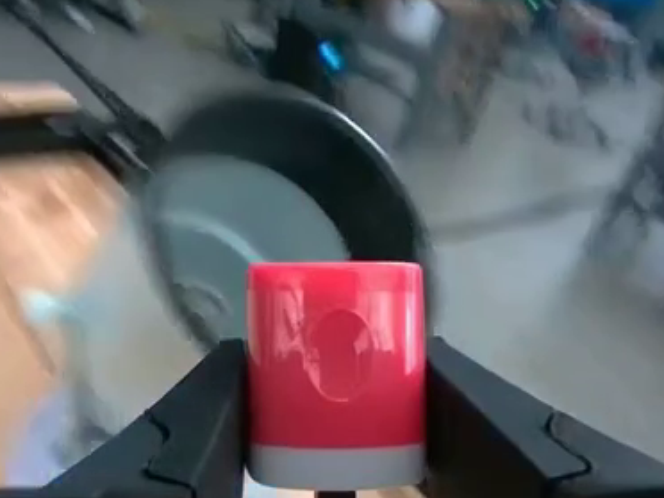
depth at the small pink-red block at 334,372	9 centimetres
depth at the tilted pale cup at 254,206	22 centimetres
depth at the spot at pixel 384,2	346 centimetres
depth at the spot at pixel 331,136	22 centimetres
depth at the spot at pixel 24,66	272 centimetres
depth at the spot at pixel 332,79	330 centimetres
